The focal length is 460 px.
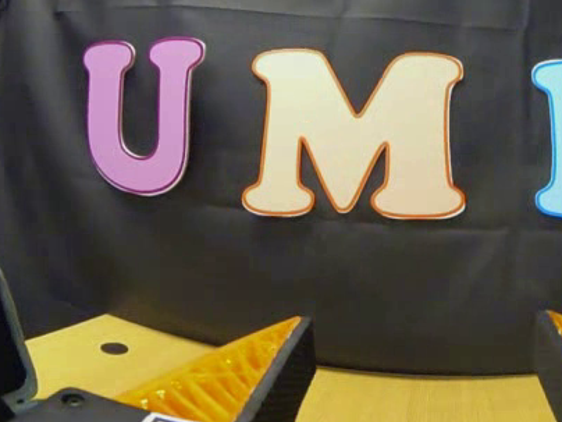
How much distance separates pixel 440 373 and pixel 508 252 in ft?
0.960

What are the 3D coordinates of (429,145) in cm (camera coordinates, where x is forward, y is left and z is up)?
(69.3, -24.2, 12.0)

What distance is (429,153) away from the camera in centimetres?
69.4

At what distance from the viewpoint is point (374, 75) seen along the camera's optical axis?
2.307ft

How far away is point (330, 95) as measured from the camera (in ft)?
2.350

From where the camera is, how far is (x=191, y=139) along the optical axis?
30.68 inches

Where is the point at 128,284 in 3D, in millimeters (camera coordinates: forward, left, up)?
(896, 328, -184)

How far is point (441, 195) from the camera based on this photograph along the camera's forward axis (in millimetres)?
696

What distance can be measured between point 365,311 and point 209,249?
29.6 cm

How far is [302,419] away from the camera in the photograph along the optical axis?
0.644 metres

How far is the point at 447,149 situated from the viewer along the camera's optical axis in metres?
0.688

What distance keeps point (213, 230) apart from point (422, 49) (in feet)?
1.685

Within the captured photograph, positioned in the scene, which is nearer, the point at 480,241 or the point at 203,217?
the point at 480,241

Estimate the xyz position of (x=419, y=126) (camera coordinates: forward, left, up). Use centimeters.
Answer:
(69.4, -22.7, 15.8)

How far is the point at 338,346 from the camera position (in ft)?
2.574

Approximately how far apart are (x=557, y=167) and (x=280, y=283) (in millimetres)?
532

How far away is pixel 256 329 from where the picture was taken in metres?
0.818

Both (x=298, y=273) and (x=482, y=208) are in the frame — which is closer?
(x=482, y=208)

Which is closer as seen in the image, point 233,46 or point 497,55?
point 497,55

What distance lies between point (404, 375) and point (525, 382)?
221 mm

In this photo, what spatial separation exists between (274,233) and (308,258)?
0.073m
